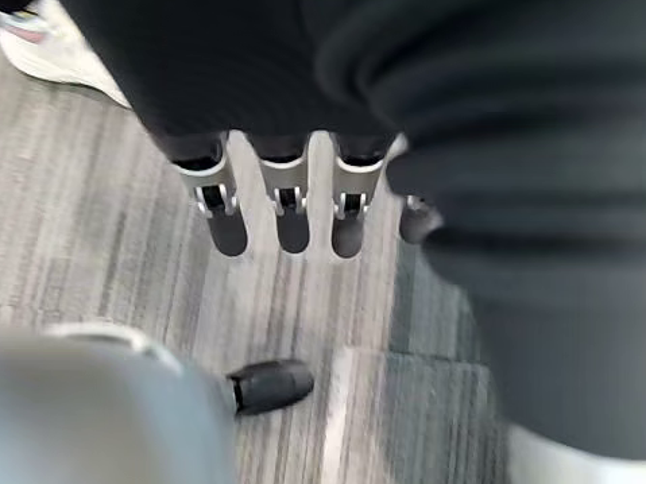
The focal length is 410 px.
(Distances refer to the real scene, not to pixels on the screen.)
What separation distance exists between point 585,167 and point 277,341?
540 millimetres

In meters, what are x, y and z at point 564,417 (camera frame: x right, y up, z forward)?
(0.036, -0.026, 0.061)

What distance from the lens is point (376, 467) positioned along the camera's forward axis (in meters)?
0.532

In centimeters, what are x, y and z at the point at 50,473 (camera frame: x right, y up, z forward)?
(-7.4, -6.3, 10.3)

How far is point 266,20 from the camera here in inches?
2.53

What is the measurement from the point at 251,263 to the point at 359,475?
1.068 feet

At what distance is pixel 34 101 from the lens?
60.6 cm

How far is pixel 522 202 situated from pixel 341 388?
0.540m

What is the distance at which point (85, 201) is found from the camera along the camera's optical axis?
0.578 meters

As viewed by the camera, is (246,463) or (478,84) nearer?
(478,84)

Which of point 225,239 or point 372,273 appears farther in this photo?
point 372,273

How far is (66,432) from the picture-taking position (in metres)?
0.113

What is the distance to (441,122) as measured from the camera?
2.46 inches

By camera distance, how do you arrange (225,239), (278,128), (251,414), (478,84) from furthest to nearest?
(251,414), (225,239), (278,128), (478,84)

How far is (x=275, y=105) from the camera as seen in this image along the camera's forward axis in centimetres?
8.4

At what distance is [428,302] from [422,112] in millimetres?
560

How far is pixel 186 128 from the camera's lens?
0.307 ft

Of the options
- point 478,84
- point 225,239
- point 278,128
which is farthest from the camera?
point 225,239

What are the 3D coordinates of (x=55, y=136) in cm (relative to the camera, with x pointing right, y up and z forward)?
(-38.9, 15.2, 59.6)

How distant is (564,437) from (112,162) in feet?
2.131

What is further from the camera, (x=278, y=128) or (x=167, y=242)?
(x=167, y=242)

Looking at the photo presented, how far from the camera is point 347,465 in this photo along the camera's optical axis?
1.738 ft

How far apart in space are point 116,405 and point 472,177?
5.34 inches
